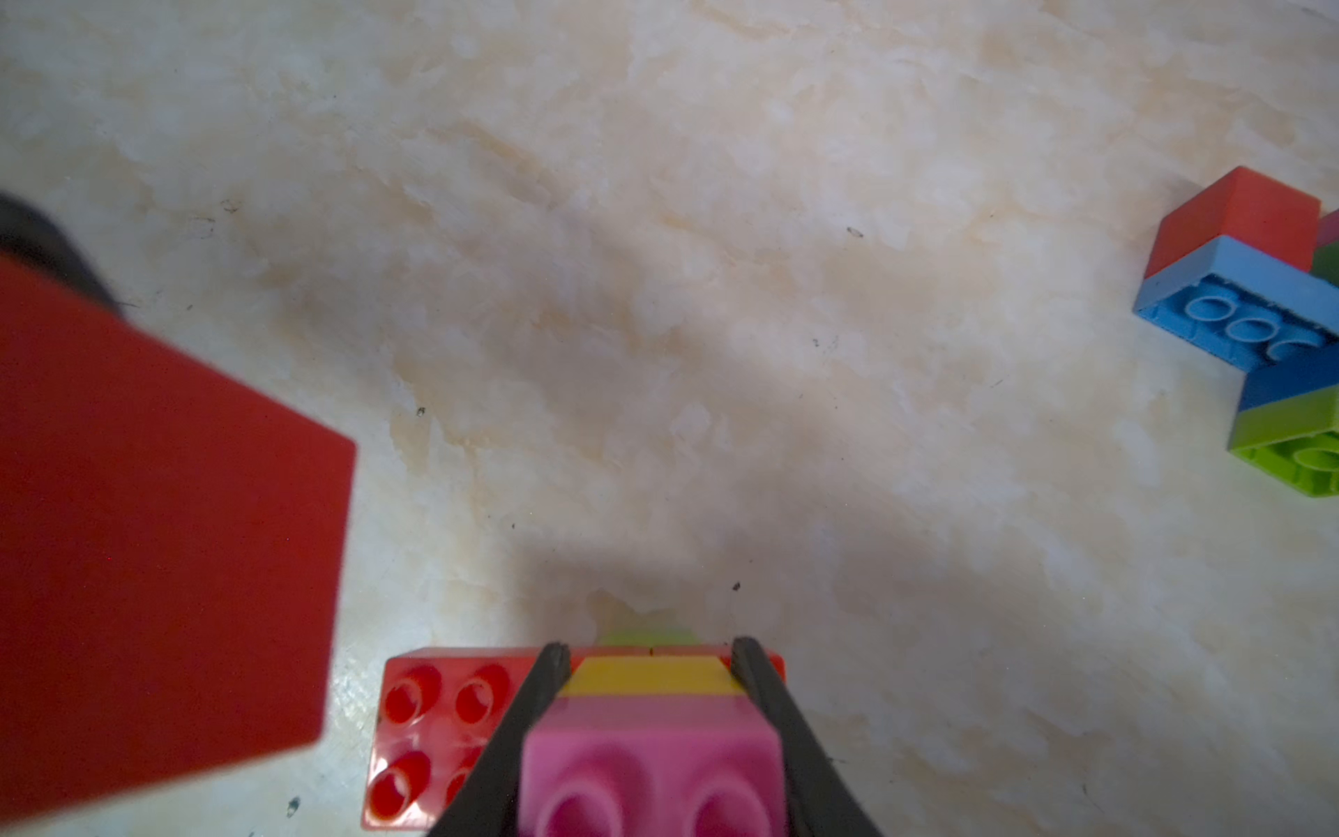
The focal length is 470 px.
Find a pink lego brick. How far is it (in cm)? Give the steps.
Pixel: (667, 765)
Opposite edges: (522, 766), (782, 766)
Apparent span = 782 − 522 = 260 px
Actual span ≈ 3.2 cm
Distance = focal length × actual span / apparent span = 470 × 3.2 / 260 = 5.8 cm
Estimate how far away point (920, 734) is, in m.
0.16
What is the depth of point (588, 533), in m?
0.18
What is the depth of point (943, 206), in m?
0.23
